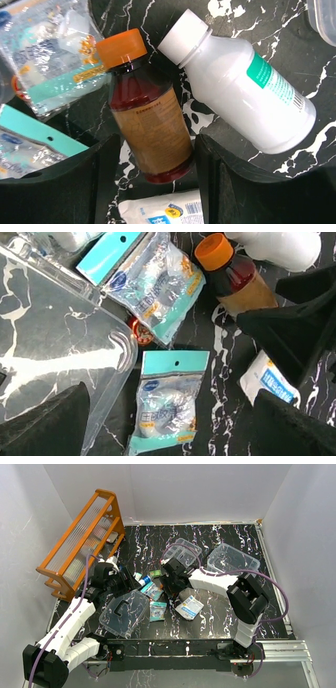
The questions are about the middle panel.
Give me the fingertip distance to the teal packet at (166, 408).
approx 16.1 cm
